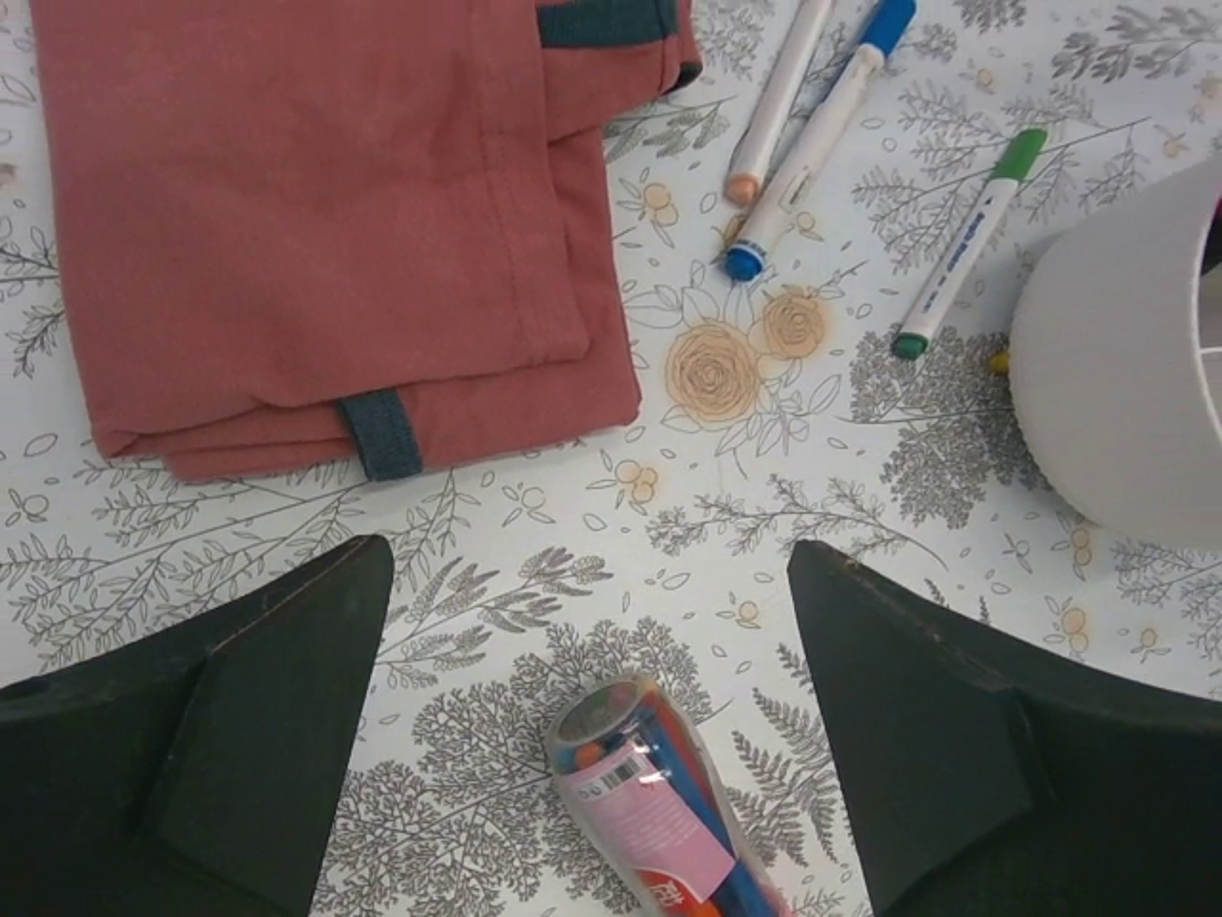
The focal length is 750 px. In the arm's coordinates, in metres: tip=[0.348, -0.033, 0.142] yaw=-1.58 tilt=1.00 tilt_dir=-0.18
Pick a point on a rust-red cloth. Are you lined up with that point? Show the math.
Rust-red cloth: at (329, 201)
Where the gripper would land if lowered vertically: (504, 547)
Error right in the image ~ -0.061 m
Error up in the image ~ 0.108 m
Image right, in the arm's axes = (cos(yaw), sin(yaw)) = (cos(-1.58), sin(-1.58)) = (-0.009, -1.000)
Image up, in the arm's axes = (-sin(yaw), cos(yaw)) = (1.000, -0.009)
Move = error right * image right + error up * image up = -0.061 * (-0.009, -1.000) + 0.108 * (1.000, -0.009) = (0.109, 0.060) m
New position = tip + move = (0.348, -0.033) + (0.109, 0.060) = (0.457, 0.027) m
Distance to move = sqrt(0.109**2 + 0.060**2) = 0.124 m
Lined up (within 0.02 m)? 0.124 >= 0.02, so no
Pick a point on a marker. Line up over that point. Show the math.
Marker: at (936, 300)
Where the gripper would land if lowered vertically: (504, 547)
Error right in the image ~ 0.174 m
Error up in the image ~ 0.102 m
Image right, in the arm's axes = (cos(yaw), sin(yaw)) = (cos(-1.58), sin(-1.58)) = (-0.009, -1.000)
Image up, in the arm's axes = (-sin(yaw), cos(yaw)) = (1.000, -0.009)
Move = error right * image right + error up * image up = 0.174 * (-0.009, -1.000) + 0.102 * (1.000, -0.009) = (0.100, -0.175) m
New position = tip + move = (0.348, -0.033) + (0.100, -0.175) = (0.448, -0.208) m
Distance to move = sqrt(0.100**2 + (-0.175)**2) = 0.202 m
Lined up already (within 0.02 m)? 0.202 >= 0.02, so no
